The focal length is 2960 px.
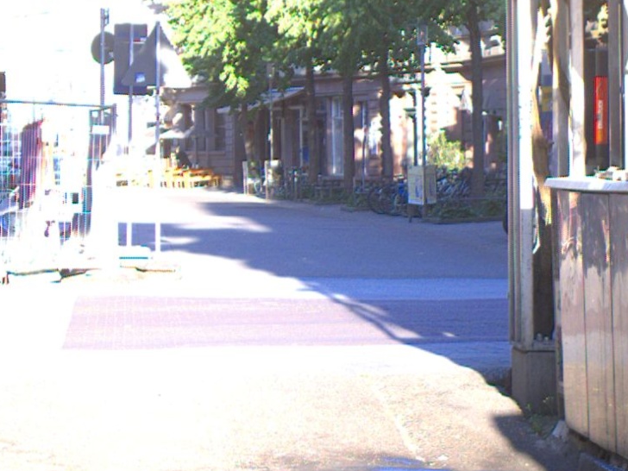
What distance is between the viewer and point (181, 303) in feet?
92.4

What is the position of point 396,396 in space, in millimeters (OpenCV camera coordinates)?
(473, 920, 17092)

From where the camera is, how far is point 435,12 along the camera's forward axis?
78.3m

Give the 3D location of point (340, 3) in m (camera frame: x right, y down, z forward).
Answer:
(0.70, -6.05, 77.56)

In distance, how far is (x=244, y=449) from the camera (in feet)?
48.4

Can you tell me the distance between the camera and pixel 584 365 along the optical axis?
14691mm

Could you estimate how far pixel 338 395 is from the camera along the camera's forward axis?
16.9 meters

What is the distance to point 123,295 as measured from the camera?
30.0 meters

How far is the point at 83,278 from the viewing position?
3289 centimetres

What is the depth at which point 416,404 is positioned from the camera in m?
16.6

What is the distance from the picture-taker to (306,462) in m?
14.3

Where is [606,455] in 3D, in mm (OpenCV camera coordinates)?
(1380, 1028, 14056)
